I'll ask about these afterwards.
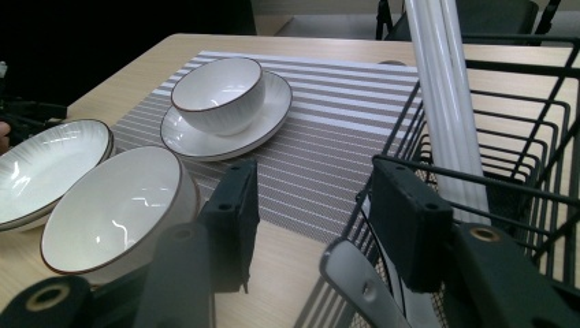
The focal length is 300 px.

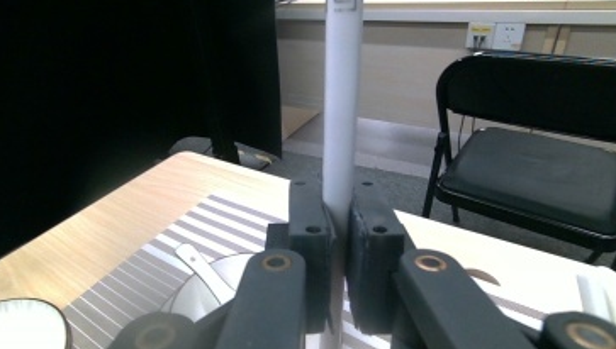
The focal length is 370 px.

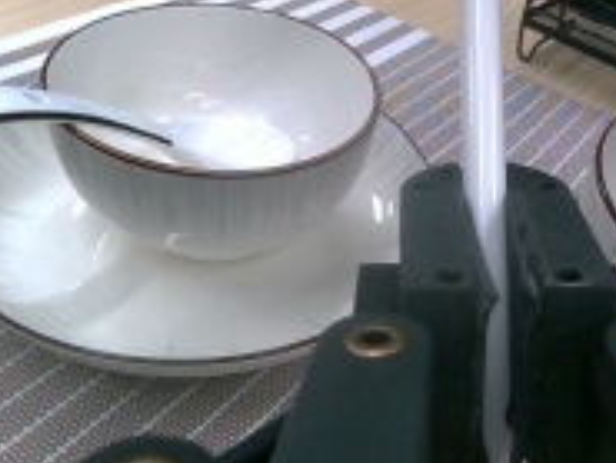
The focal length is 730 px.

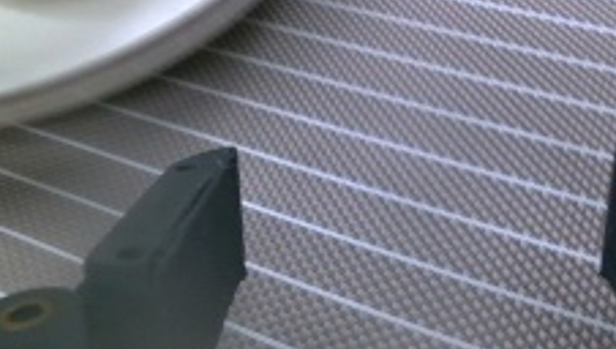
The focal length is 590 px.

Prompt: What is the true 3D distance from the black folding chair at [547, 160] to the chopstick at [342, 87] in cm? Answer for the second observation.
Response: 108.6

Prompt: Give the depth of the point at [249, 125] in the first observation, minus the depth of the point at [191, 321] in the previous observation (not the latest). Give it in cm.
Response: 13.4

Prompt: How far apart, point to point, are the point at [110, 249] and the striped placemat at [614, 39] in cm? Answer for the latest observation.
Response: 13.2

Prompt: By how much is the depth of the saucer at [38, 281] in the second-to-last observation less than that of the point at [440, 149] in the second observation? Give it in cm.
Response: 70.2

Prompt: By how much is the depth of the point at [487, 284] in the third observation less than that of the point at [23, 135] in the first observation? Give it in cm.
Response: 34.6

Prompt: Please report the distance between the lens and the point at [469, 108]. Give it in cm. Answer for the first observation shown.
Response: 18.0

